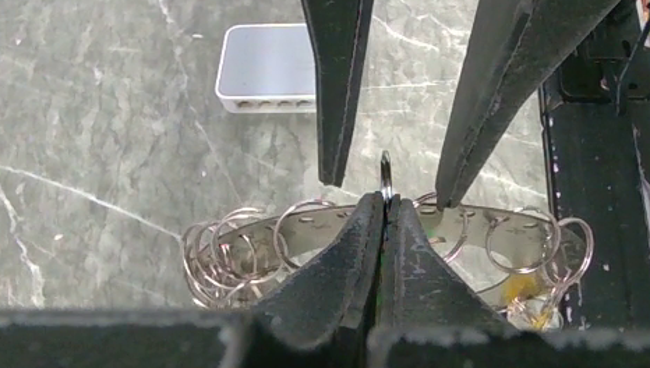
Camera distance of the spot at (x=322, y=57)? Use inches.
4.7 in
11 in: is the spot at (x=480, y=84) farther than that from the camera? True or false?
False
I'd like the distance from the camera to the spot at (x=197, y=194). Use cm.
45.7 cm
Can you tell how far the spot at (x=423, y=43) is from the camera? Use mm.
482 mm
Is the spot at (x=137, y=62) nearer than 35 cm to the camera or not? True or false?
False
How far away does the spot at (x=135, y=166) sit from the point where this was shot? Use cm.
47.4 cm
